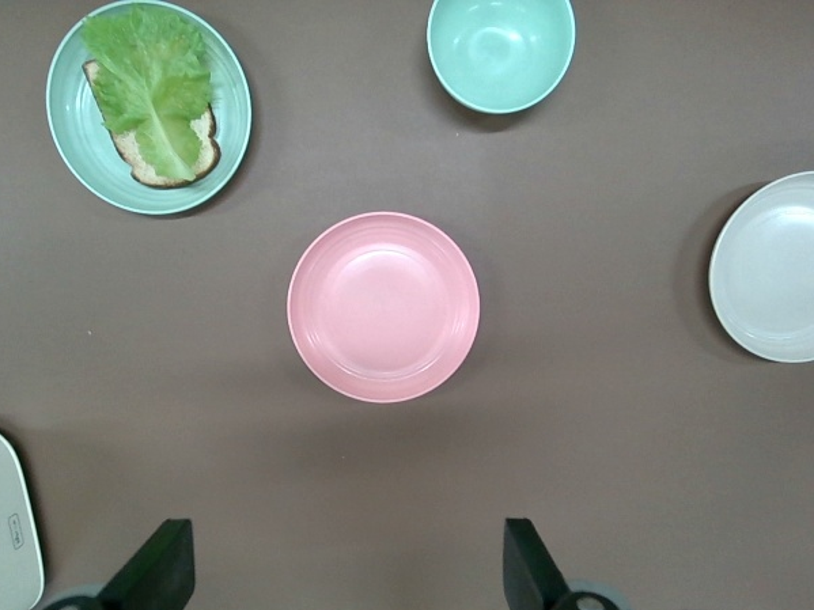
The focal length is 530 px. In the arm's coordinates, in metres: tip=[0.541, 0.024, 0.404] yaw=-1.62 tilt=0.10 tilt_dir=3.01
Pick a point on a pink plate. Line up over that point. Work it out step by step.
Pink plate: pixel (383, 307)
Going straight down, the gripper lands at: (376, 318)
Gap right in the picture: about 0.008 m
Gap up in the picture: about 0.011 m
Picture right, in the arm's axes = (cos(yaw), sin(yaw)) = (cos(-1.62), sin(-1.62)) = (-0.049, -0.999)
Picture up, in the arm's axes = (-sin(yaw), cos(yaw)) = (0.999, -0.049)
Move = gap right * picture right + gap up * picture up = 0.008 * (-0.049, -0.999) + 0.011 * (0.999, -0.049) = (0.011, -0.009) m
New position = tip + move = (0.541, 0.024) + (0.011, -0.009) = (0.552, 0.015) m
Length of the move = sqrt(0.011^2 + (-0.009)^2) = 0.014 m
Lined up before the move (within 0.02 m)? 0.014 < 0.02, so yes
